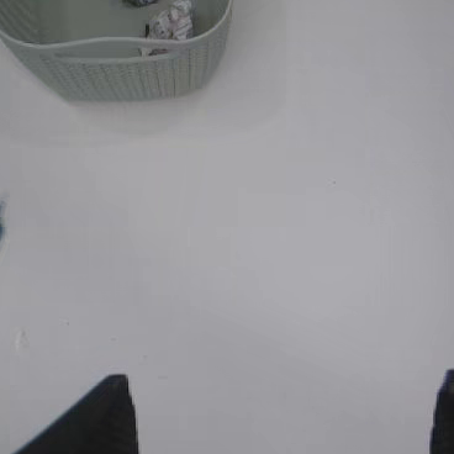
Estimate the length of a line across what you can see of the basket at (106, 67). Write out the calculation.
True size ≈ 13.1 cm
Edges: (6, 45), (225, 45)
Apparent size = 225 - 6 = 219 px
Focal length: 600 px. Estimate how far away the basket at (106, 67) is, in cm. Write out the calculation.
Distance from the camera = focal length · true size / apparent size = 600 · 13.1 / 219 = 35.9 cm
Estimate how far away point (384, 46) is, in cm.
48.8
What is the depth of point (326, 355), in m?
0.428
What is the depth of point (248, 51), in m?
0.474
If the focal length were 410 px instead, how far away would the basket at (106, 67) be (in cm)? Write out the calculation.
Distance from the camera = focal length · true size / apparent size = 410 · 13.1 / 219 = 24.5 cm
